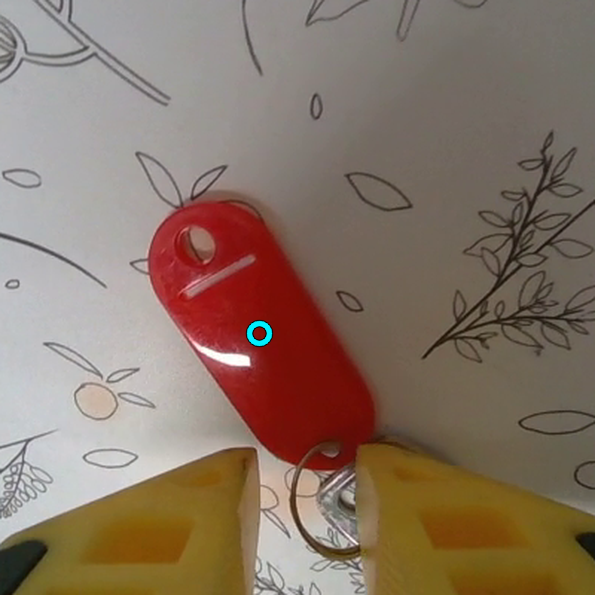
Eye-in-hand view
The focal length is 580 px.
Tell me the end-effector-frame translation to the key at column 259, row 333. Travel 0.8 cm to the left, 2.1 cm up and 0.9 cm forward.
